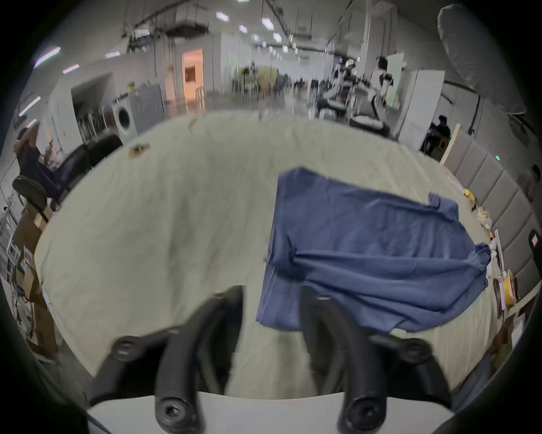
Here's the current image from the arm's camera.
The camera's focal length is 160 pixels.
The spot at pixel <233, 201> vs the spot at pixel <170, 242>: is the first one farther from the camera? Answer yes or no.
yes
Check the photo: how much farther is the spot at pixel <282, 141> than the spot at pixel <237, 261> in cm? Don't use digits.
twenty-eight centimetres
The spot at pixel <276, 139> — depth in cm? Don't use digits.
forty-nine centimetres
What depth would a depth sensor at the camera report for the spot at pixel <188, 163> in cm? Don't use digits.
thirty-six centimetres
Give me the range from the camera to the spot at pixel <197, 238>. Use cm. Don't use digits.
twenty-two centimetres
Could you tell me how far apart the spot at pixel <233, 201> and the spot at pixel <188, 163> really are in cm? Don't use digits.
twenty centimetres
